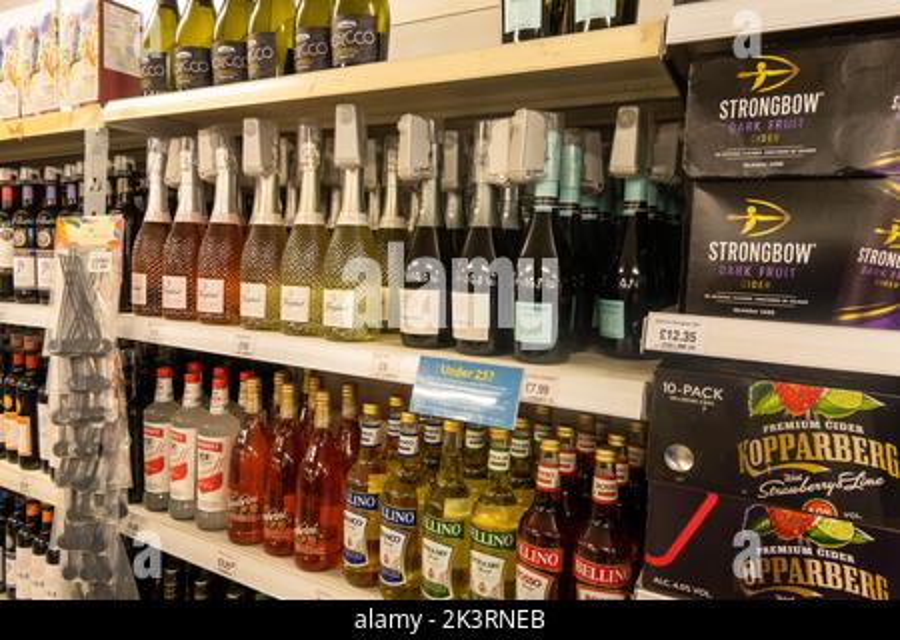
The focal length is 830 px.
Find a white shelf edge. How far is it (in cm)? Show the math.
Position in the image: (403, 365)
Opposite edges: (119, 329), (647, 389)
Size in pixels = sqrt((647 - 119)^2 + (389 - 329)^2) = 531 px
Physical size: about 69.6 cm
Depth = focal length * physical size / size in pixels = 830 * 69.6 / 531 = 108.8 cm
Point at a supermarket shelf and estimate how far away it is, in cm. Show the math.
Position in the image: (429, 87)
Opposite edges: (105, 119), (661, 63)
Size in pixels = sqrt((661 - 105)^2 + (119 - 63)^2) = 559 px
Physical size: about 75.9 cm
Depth = focal length * physical size / size in pixels = 830 * 75.9 / 559 = 112.7 cm
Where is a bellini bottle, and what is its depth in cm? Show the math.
Position in the image: (543, 271)
Opposite edges: (539, 363), (551, 115)
Size in pixels = sqrt((551 - 539)^2 + (363 - 115)^2) = 248 px
Physical size: about 31.6 cm
Depth = focal length * physical size / size in pixels = 830 * 31.6 / 248 = 105.8 cm
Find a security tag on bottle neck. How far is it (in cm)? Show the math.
Position in the image: (527, 147)
Opposite edges: (523, 183), (533, 111)
Size in pixels = sqrt((533 - 523)^2 + (183 - 111)^2) = 73 px
Physical size: about 8.9 cm
Depth = focal length * physical size / size in pixels = 830 * 8.9 / 73 = 101.2 cm
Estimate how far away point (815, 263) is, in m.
0.84
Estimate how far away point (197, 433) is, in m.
1.38
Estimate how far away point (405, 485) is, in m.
1.18
